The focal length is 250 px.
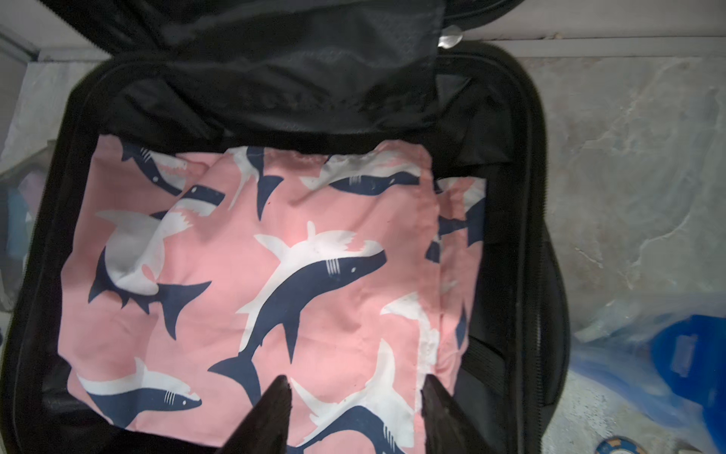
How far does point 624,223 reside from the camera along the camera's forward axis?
233 millimetres

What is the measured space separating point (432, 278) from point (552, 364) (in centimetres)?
9.8

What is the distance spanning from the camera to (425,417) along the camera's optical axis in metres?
0.084

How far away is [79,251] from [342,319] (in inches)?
9.05

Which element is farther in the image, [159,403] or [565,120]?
[565,120]

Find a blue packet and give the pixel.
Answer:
(667, 354)

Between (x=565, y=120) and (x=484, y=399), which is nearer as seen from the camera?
(x=484, y=399)

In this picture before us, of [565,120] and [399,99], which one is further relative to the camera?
[565,120]

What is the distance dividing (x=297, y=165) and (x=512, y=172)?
0.541 ft

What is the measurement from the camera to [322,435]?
0.635ft

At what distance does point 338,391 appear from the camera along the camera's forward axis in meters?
0.186

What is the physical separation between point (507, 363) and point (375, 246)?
107 millimetres

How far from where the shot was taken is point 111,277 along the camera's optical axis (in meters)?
0.213

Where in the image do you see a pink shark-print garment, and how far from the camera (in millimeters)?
(255,275), 211 millimeters

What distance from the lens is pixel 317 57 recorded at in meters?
0.190

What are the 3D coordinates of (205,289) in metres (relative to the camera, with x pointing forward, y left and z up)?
(0.222, 0.126, -0.038)

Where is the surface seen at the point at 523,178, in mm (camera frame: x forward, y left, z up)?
(163, -111, 38)

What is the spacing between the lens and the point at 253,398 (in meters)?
0.207

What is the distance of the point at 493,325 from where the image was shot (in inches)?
6.91
